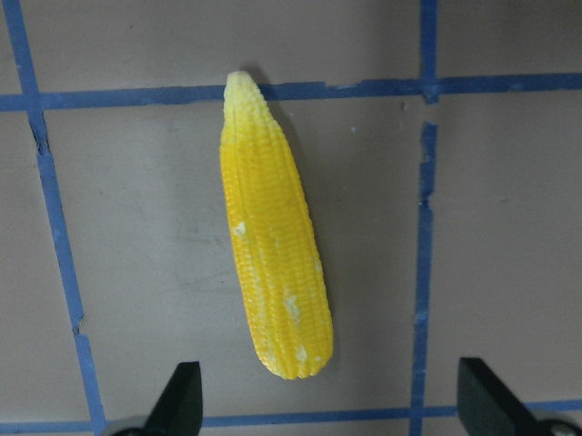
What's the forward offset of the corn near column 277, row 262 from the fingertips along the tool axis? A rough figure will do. 3 in more.
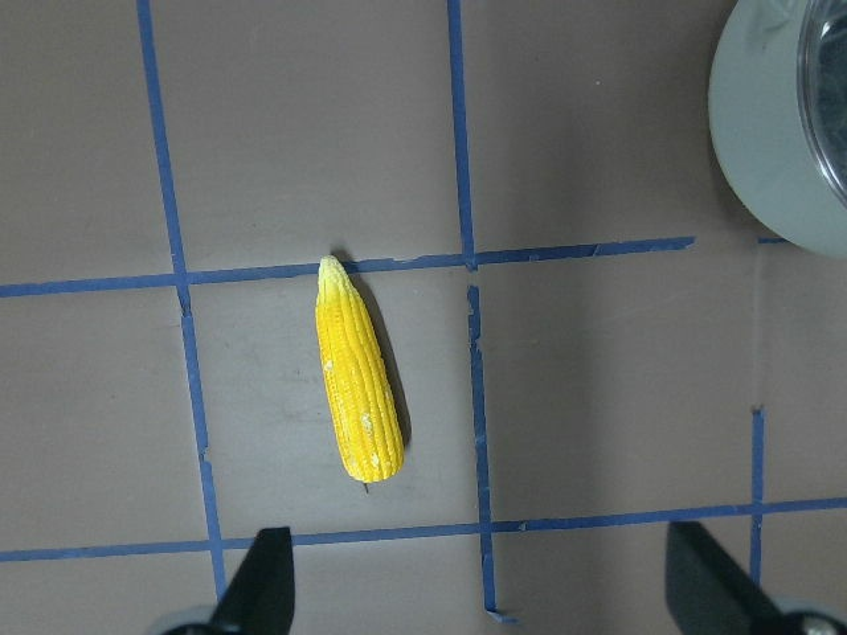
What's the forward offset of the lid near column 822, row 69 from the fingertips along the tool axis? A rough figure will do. 9 in more.
